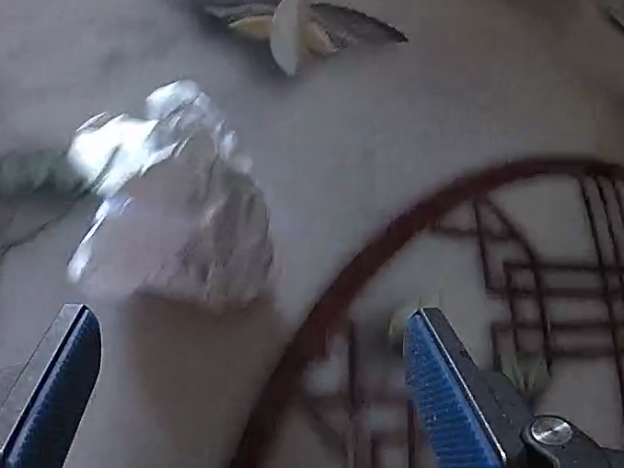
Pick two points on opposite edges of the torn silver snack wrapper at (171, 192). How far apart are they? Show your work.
Actual size ≈ 7.1 cm
Endpoints: (171, 84), (171, 297)
Apparent size = 297 - 84 = 213 px
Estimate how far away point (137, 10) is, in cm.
28.8
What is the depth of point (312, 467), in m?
0.190
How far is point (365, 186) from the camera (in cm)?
25.6
